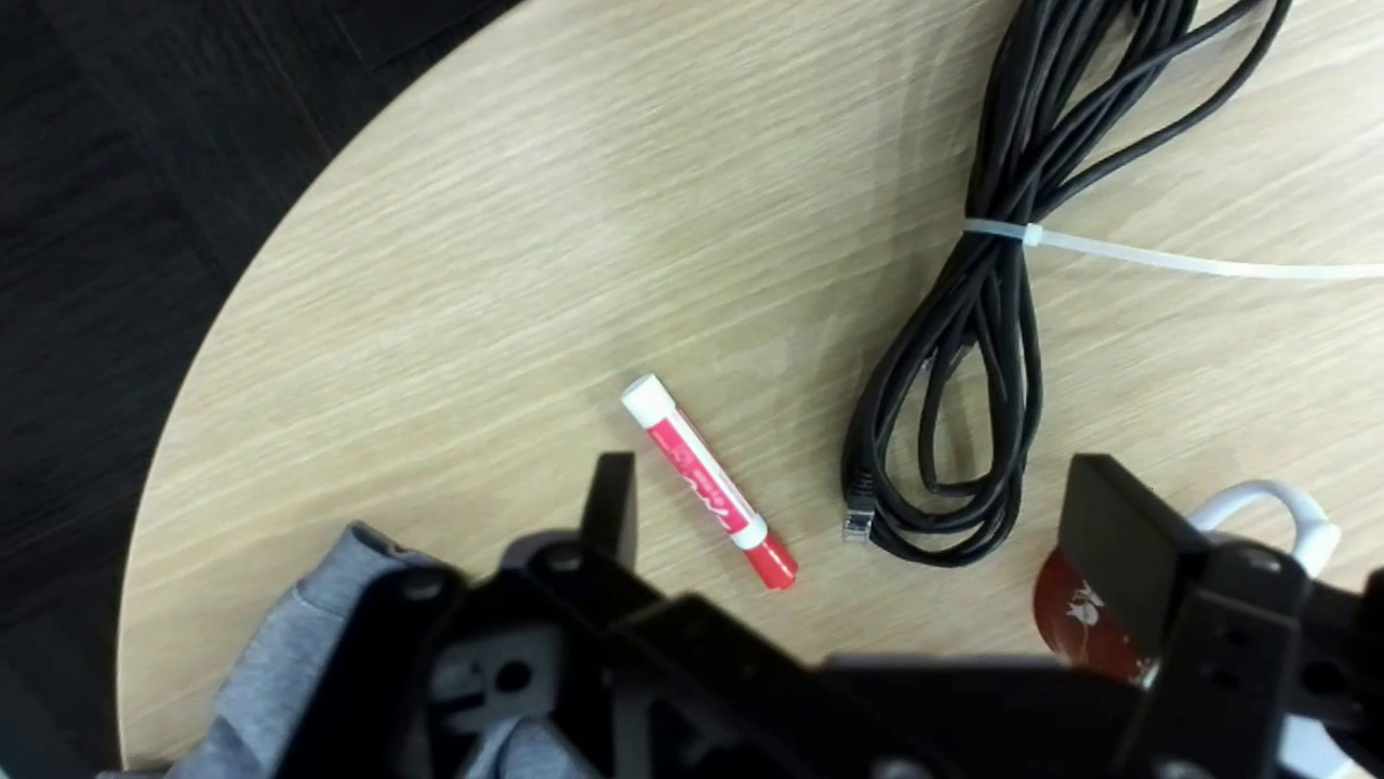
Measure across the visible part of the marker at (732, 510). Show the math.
Physical span ≈ 12.2 cm
Opposite edges: (634, 383), (790, 586)
Span in pixels = √((790 - 634)² + (586 - 383)²) = 256 px
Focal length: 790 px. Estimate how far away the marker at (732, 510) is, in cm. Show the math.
Depth = focal length × physical span / span in pixels = 790 × 12.2 / 256 = 37.6 cm
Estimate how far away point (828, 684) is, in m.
0.08
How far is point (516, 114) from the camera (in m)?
0.32
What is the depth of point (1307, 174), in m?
0.34
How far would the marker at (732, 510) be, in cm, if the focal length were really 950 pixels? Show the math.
Depth = focal length × physical span / span in pixels = 950 × 12.2 / 256 = 45.3 cm
